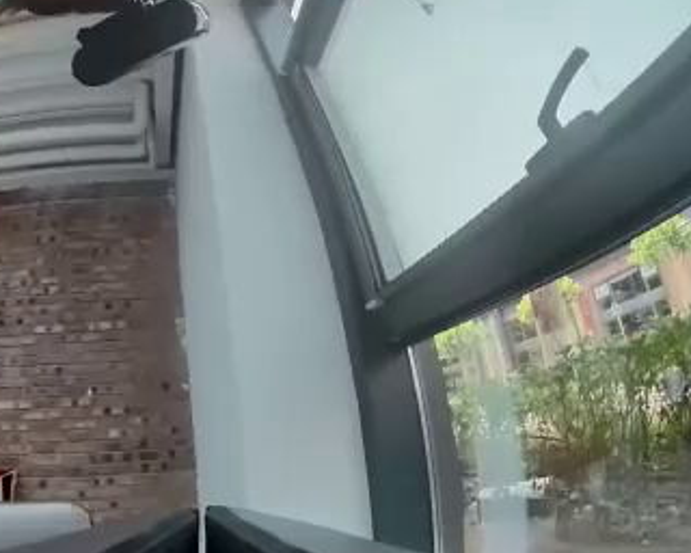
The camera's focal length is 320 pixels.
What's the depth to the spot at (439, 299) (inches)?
I'd estimate 22.3 inches.

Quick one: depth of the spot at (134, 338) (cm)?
Roughly 140.4 centimeters.

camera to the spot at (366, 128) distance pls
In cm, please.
Depth: 78.0 centimeters.

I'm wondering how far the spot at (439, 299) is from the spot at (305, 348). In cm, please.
I get 26.1 centimeters.

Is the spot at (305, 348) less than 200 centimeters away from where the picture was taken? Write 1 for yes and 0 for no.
1

